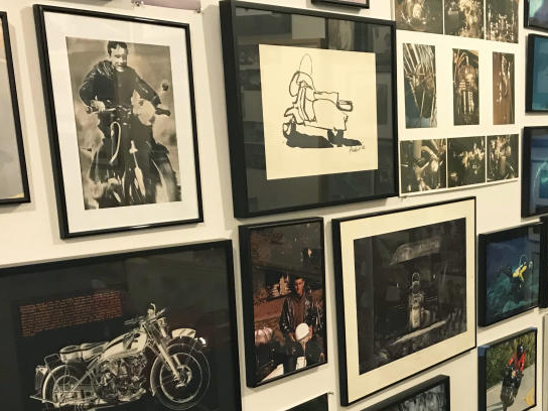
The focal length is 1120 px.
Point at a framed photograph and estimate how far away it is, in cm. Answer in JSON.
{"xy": [101, 364], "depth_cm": 216.3}
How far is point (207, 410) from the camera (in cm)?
238.0
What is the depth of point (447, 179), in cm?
303.7
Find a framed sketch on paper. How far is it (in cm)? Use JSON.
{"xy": [308, 107], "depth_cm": 249.6}
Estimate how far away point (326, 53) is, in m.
2.525
